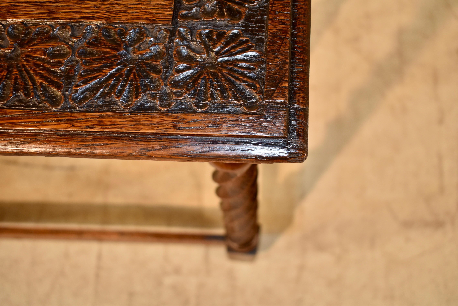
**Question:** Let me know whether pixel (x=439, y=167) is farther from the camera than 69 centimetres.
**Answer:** yes

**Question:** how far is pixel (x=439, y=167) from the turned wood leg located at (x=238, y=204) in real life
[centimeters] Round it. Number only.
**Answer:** 43

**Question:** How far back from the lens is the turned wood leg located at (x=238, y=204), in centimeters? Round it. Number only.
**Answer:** 78

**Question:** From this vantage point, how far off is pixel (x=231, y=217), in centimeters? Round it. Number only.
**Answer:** 81

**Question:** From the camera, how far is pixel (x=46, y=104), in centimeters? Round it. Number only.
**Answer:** 63

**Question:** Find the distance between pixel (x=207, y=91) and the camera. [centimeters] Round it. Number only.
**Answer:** 63

